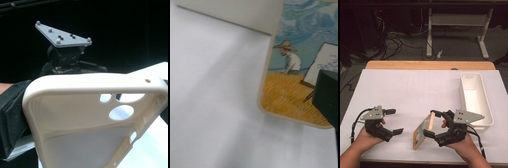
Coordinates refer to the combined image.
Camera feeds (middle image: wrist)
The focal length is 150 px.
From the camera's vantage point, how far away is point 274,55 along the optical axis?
22.9cm

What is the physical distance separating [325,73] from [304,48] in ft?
0.457

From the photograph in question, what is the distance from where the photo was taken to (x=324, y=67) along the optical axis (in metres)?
0.224

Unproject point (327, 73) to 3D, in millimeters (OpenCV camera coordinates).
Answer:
(41, -6, 93)

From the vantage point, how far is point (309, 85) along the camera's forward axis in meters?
0.232

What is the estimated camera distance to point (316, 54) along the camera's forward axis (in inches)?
8.74

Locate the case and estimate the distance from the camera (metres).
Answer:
[310,70], 0.228 metres

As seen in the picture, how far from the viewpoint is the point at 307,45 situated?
22.1cm

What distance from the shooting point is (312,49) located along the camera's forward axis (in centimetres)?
22.1

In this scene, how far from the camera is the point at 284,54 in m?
0.227

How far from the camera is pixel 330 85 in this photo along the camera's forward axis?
90mm

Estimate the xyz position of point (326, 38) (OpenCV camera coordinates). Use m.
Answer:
(0.094, -0.060, 0.216)
